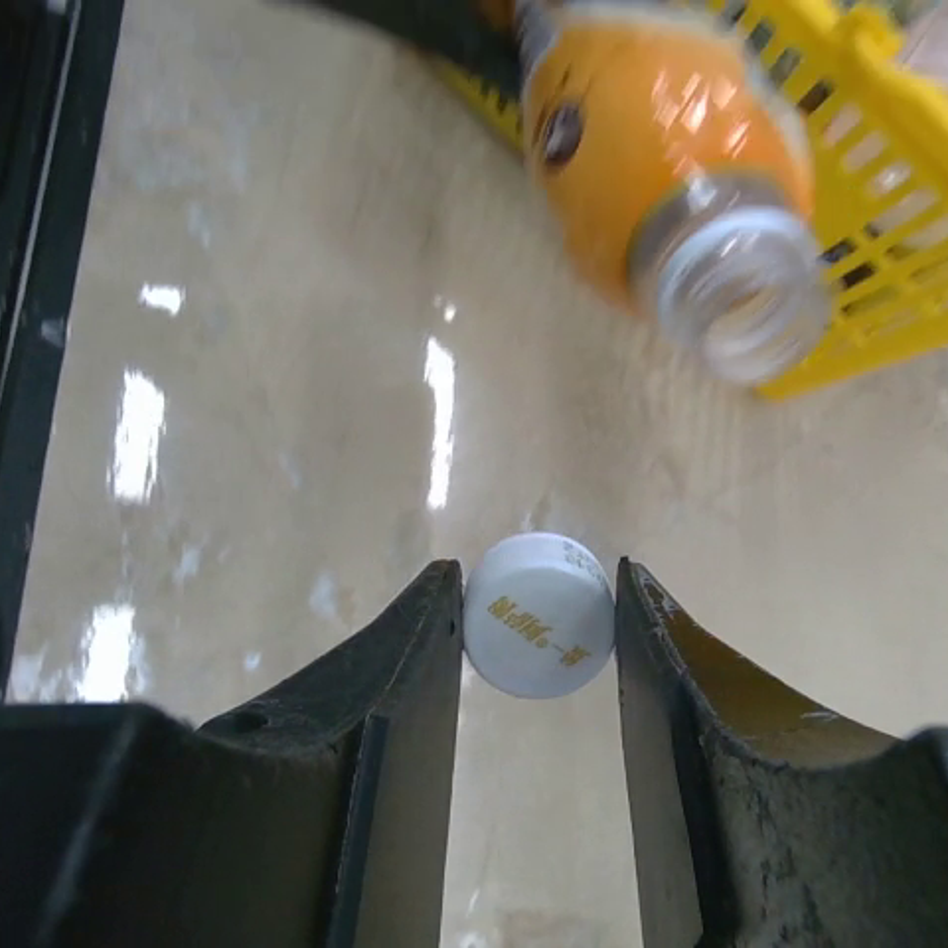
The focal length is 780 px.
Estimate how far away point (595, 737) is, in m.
0.040
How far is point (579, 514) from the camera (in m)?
0.465
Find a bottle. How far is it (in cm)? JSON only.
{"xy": [670, 158], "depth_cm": 14.3}
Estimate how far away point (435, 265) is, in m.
0.474
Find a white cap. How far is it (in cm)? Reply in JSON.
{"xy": [538, 627], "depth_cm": 14.1}
